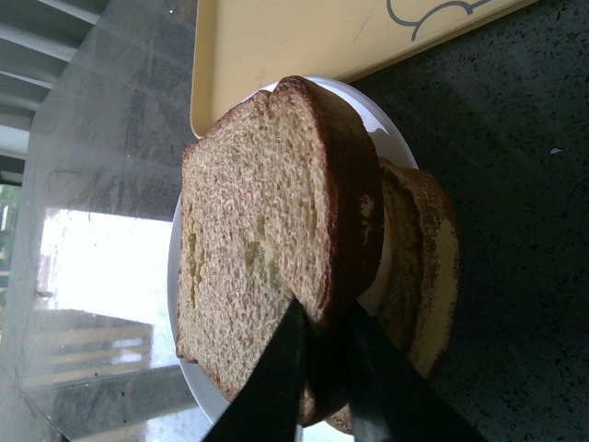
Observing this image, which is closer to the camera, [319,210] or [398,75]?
[319,210]

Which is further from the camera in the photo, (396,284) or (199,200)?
(199,200)

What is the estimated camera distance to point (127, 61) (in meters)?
0.494

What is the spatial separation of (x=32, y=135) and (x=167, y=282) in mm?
935

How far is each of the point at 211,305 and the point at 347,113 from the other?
0.095 metres

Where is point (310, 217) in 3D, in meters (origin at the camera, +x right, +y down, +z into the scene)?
(0.004, -0.002, 0.094)

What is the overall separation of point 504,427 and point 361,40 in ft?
0.636

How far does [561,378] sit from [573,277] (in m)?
0.035

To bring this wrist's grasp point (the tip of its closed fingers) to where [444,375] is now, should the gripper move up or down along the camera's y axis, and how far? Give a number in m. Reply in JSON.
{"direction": "down", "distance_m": 0.040}

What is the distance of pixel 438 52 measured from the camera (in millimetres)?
170

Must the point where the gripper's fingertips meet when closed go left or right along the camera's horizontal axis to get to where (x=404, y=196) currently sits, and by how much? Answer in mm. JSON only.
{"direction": "right", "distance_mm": 27}

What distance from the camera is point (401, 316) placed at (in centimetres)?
11.3

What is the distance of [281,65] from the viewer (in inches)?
9.86

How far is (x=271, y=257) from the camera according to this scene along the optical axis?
11.3 centimetres

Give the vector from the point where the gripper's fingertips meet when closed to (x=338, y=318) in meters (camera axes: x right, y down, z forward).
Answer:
(0.003, 0.000, -0.012)

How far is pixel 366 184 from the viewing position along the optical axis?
0.307 feet

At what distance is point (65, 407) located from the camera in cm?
50.6

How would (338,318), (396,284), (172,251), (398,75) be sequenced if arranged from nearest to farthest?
(338,318) < (396,284) < (398,75) < (172,251)

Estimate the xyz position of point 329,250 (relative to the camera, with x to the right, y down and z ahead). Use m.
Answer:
(0.008, 0.006, 0.086)

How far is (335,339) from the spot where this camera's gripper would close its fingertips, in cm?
1.3

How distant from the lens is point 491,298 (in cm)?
14.2

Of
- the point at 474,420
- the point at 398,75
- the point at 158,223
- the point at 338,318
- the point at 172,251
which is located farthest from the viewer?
the point at 158,223

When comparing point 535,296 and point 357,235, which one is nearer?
point 357,235

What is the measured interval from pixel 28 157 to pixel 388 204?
1.104 meters

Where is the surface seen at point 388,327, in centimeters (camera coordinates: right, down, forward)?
(3.0, 3.2, 11.6)

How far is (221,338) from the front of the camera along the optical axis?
144 mm

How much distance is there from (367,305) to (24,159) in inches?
53.65
